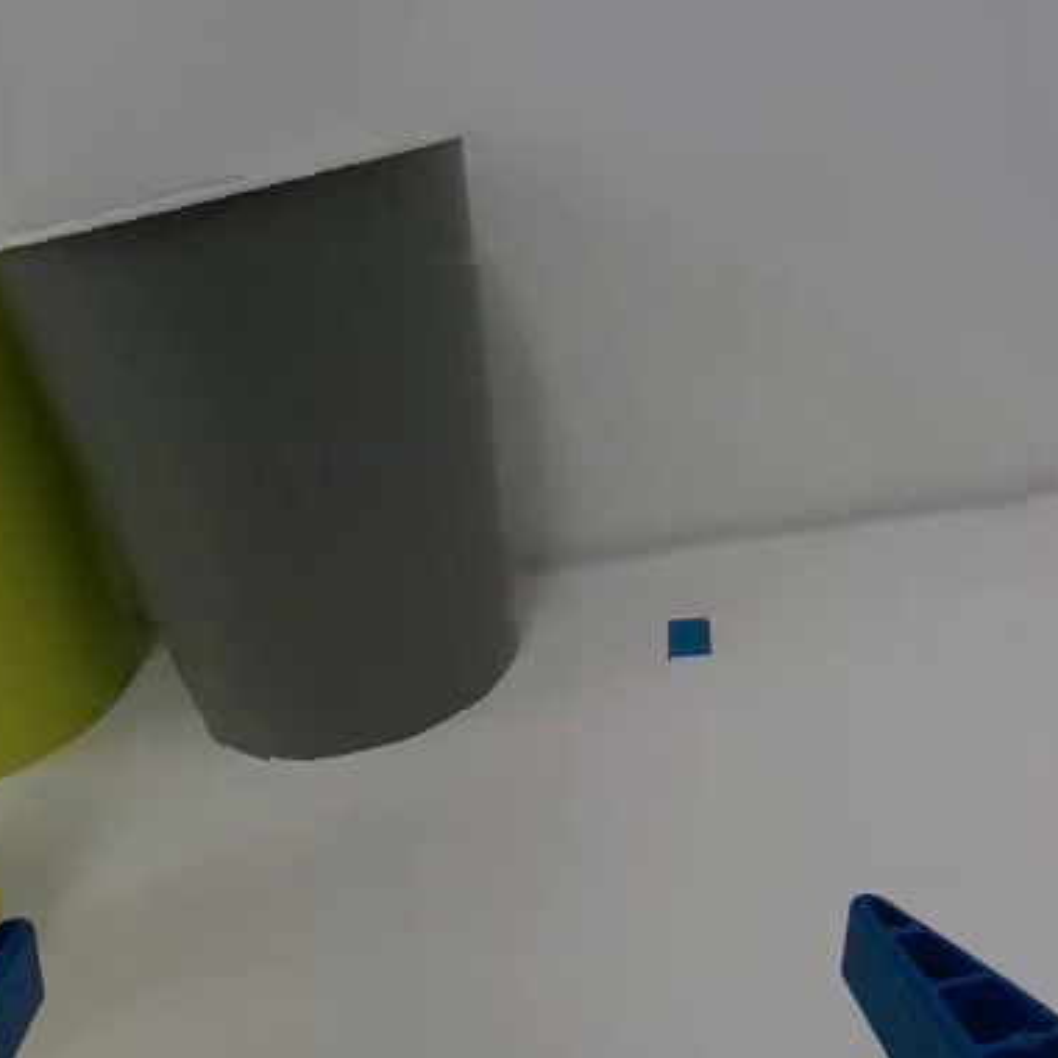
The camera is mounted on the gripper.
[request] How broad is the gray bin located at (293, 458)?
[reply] Best guess: 165 mm.
